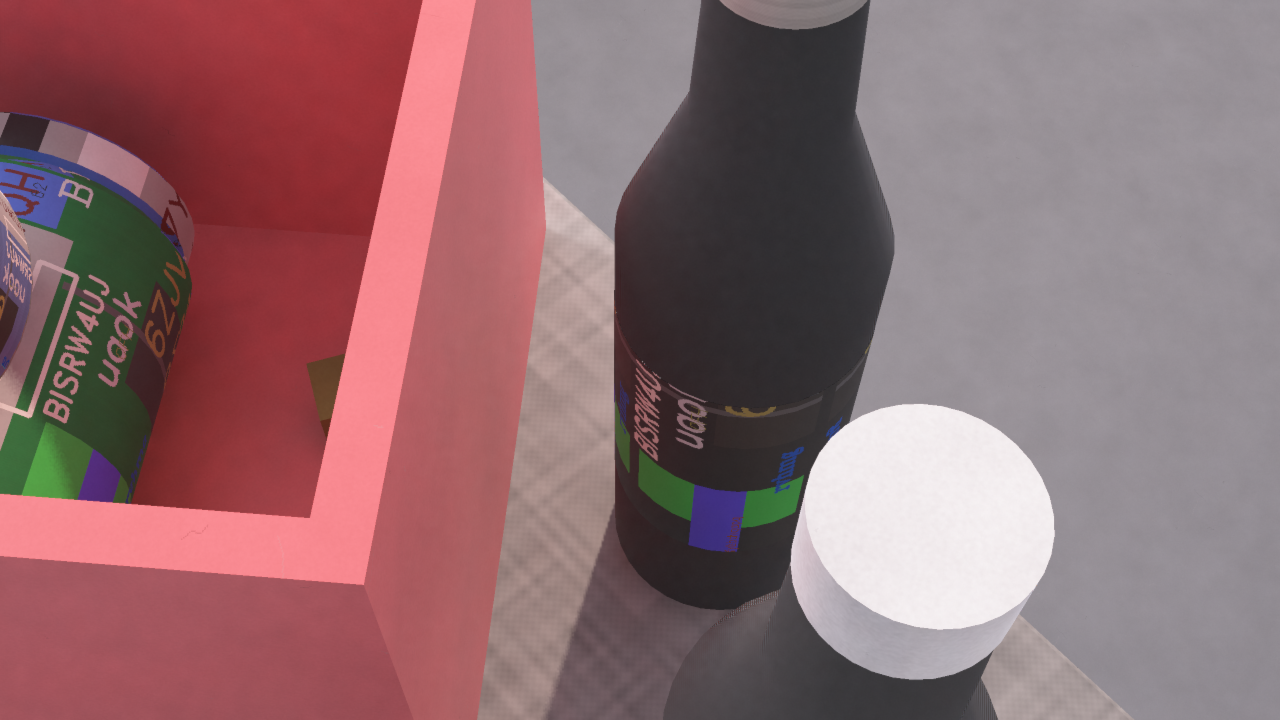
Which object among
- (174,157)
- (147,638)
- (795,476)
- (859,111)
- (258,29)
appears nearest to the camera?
(147,638)

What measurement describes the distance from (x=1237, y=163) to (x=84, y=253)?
4.808ft

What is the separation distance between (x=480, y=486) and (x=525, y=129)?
10.4cm

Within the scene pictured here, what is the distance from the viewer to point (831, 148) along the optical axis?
0.272m

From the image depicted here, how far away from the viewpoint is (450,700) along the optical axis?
345 mm

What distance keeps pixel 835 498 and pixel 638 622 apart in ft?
0.800

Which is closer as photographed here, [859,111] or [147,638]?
[147,638]

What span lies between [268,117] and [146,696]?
0.641 feet

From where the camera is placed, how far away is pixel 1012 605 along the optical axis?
17.1 cm

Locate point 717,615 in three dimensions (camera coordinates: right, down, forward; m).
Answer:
(0.022, 0.072, 0.415)

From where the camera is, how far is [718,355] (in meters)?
0.302

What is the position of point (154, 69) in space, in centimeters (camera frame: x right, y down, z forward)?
(-13.8, -8.3, 41.8)

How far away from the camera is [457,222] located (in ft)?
0.994

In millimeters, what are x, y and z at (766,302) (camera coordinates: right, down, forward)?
(25, -11, 291)

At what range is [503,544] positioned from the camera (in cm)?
42.6

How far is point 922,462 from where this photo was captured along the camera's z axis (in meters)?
0.180

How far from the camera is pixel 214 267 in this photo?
47.2 centimetres

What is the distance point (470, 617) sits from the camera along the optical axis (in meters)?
0.369

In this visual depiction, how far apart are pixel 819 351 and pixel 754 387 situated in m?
0.016

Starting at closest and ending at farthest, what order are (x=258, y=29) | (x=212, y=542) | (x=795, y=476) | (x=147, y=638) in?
(x=212, y=542), (x=147, y=638), (x=795, y=476), (x=258, y=29)

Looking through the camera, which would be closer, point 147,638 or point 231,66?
point 147,638

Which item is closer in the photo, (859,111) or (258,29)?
(258,29)

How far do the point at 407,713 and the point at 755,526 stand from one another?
0.113 m
